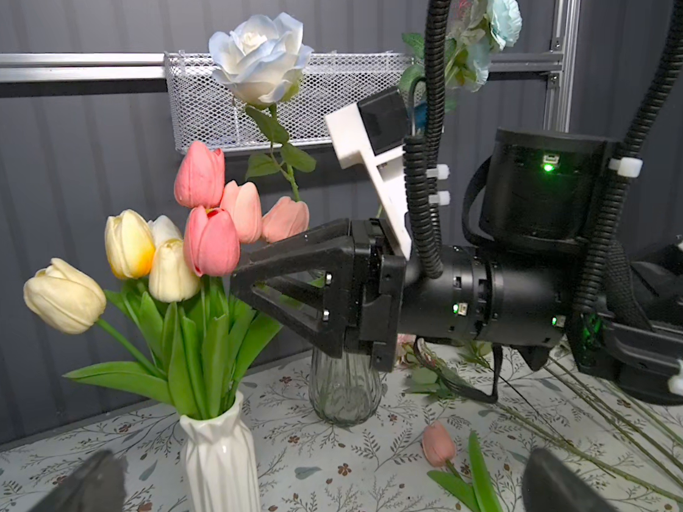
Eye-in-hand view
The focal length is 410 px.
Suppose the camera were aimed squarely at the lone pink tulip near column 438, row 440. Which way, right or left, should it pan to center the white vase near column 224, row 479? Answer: Left
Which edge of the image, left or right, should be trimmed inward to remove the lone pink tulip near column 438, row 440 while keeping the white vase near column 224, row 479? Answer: Right
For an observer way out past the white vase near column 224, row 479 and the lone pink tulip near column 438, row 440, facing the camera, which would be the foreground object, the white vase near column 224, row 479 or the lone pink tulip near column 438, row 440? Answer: The lone pink tulip
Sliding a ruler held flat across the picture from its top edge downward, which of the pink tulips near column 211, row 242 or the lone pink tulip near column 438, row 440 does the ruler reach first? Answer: The pink tulips
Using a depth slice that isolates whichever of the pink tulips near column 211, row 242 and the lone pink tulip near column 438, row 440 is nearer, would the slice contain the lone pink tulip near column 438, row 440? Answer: No
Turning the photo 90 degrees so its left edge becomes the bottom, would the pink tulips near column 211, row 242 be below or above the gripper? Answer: Below
